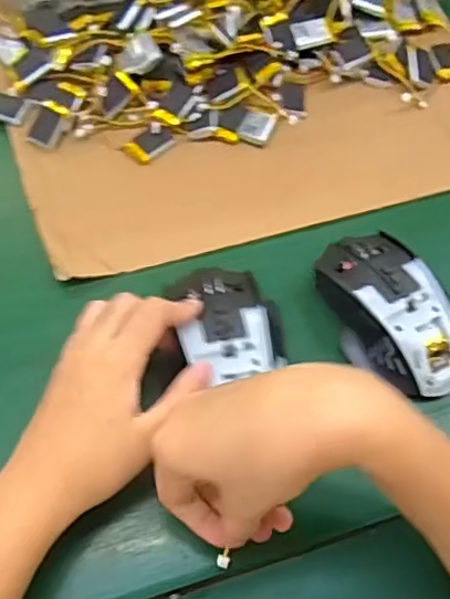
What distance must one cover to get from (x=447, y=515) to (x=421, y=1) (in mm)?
455

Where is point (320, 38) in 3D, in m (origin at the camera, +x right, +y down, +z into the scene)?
(0.073, -0.197, 0.504)

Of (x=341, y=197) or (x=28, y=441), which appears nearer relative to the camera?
(x=28, y=441)

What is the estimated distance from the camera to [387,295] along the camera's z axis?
14.98 inches

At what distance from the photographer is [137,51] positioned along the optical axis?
1.487ft

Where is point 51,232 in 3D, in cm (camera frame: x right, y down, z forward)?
(-11.6, -4.3, 42.5)

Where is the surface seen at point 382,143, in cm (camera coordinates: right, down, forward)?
(12.0, -11.7, 49.4)

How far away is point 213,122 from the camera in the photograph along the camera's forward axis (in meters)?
0.474

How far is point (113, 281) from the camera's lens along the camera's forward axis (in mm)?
414

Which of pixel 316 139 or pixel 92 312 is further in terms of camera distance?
pixel 316 139

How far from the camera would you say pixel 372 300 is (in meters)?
0.377

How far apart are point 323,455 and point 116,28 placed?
0.378m

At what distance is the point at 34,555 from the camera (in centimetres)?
28.8

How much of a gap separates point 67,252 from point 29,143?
98 mm

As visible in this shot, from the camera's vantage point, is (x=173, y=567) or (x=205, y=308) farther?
(x=205, y=308)

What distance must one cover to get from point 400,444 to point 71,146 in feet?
1.075

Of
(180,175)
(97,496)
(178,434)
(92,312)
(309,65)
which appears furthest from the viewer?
(309,65)

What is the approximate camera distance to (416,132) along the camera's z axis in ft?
1.645

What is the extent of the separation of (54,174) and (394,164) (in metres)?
0.249

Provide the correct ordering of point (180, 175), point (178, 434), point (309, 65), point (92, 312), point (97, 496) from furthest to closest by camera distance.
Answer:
point (309, 65) > point (180, 175) > point (92, 312) > point (97, 496) > point (178, 434)

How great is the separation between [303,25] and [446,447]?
0.368 m

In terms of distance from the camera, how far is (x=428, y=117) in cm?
50.8

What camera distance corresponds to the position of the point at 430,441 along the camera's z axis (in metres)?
0.248
